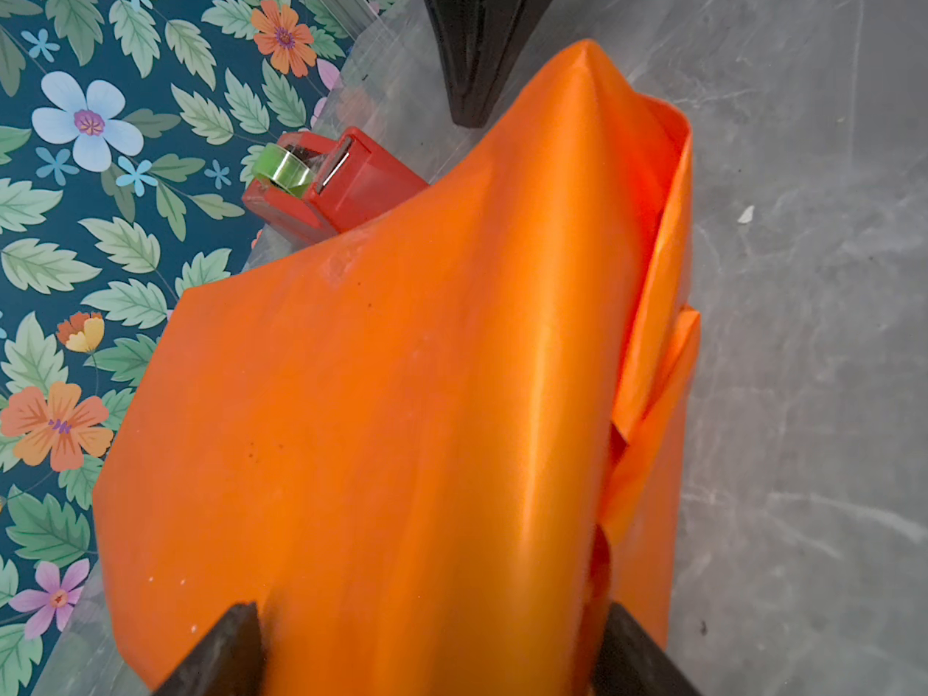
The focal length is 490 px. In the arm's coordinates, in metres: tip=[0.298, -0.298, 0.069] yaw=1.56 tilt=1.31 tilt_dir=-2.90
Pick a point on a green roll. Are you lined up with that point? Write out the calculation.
Green roll: pixel (284, 167)
Where the gripper would land if lowered vertically: (426, 639)
Gap right in the picture ≈ -0.099 m
Gap up in the picture ≈ 0.265 m
Picture right, in the arm's axes = (cos(yaw), sin(yaw)) = (cos(1.56), sin(1.56)) = (0.011, 1.000)
Picture up, in the arm's axes = (-sin(yaw), cos(yaw)) = (-1.000, 0.011)
Move = gap right × picture right + gap up × picture up = -0.099 × (0.011, 1.000) + 0.265 × (-1.000, 0.011) = (-0.266, -0.096) m
New position = tip + move = (0.298, -0.298) + (-0.266, -0.096) = (0.032, -0.394) m
Distance to move = √((-0.266)² + (-0.096)²) = 0.283 m
Lined up (within 0.02 m)? 0.283 ≥ 0.02, so no
